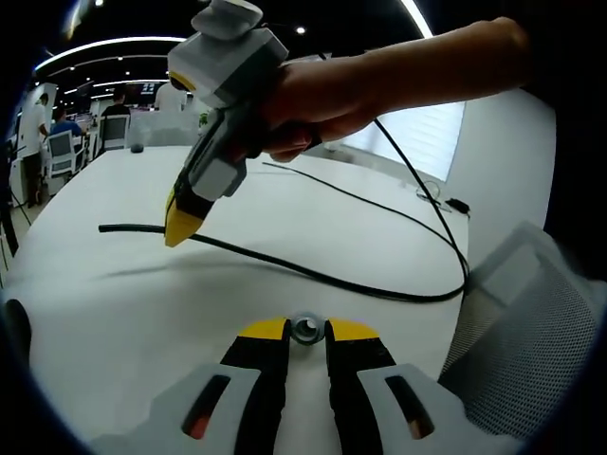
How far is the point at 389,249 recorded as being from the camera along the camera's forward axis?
1.028 feet

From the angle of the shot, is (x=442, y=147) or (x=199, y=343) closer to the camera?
(x=199, y=343)

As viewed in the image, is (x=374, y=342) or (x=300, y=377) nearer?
(x=374, y=342)

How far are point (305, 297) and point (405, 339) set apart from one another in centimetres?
10.5

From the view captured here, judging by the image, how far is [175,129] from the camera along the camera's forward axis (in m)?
0.839

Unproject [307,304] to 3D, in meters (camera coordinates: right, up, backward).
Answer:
(0.001, -0.067, -0.171)

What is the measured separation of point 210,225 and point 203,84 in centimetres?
19.6

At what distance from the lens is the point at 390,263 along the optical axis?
0.891 ft

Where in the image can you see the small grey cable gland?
(305, 329)

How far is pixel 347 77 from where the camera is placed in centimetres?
9.9

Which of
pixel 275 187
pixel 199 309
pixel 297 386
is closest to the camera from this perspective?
pixel 297 386

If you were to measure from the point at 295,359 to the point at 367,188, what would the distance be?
77.3 cm

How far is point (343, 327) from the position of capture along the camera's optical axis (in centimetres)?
9.9

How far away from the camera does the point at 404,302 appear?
0.649 ft

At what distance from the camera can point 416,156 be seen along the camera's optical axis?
2208 mm

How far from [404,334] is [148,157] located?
2.723 feet

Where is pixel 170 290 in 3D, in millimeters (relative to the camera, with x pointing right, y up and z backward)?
(-116, -51, -137)

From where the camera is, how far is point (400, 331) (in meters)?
0.159
